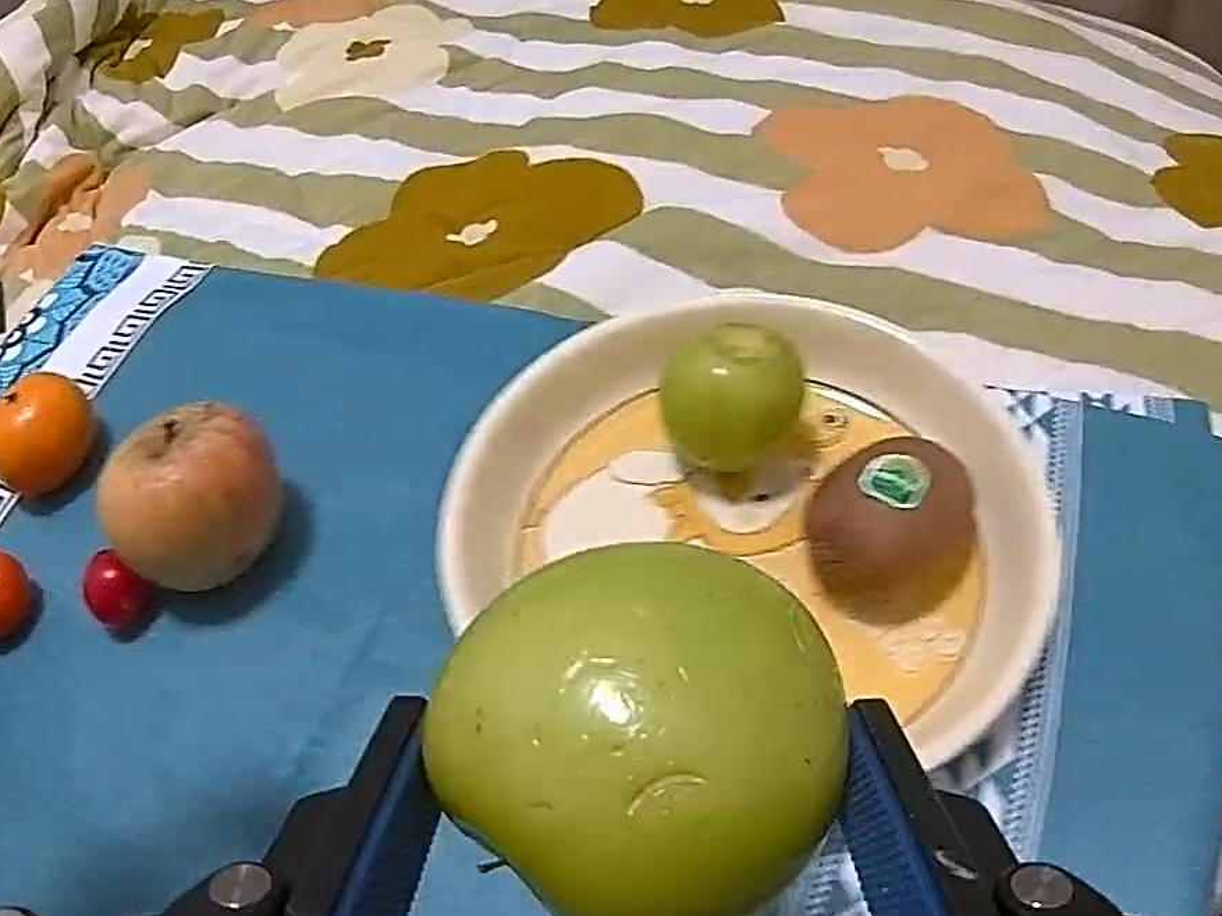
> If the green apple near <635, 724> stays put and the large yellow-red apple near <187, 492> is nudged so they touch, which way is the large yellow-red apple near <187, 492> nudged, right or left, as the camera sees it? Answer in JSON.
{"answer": "right"}
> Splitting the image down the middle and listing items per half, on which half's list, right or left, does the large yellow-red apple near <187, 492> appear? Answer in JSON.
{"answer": "left"}
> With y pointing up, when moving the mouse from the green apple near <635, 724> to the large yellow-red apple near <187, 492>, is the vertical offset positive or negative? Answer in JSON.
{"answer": "positive"}
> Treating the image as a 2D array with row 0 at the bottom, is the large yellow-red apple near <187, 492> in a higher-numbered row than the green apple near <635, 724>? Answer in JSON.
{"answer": "yes"}
